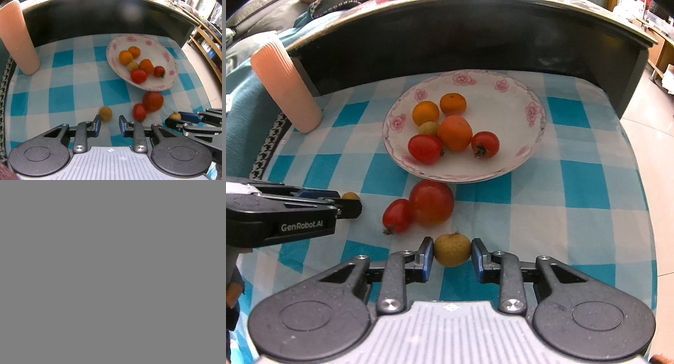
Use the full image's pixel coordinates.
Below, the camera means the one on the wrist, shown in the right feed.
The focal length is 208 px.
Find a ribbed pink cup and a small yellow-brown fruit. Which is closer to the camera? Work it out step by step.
Ribbed pink cup: pixel (287, 86), depth: about 21.2 cm
Small yellow-brown fruit: pixel (452, 250), depth: about 13.2 cm
Depths: 13.2 < 21.2
Answer: small yellow-brown fruit
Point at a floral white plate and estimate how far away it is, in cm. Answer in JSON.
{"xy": [506, 93], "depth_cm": 24.3}
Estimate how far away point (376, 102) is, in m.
0.305
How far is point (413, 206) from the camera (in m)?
0.181
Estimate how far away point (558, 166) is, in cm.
20.6
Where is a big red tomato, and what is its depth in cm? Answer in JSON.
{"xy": [432, 202], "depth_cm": 17.5}
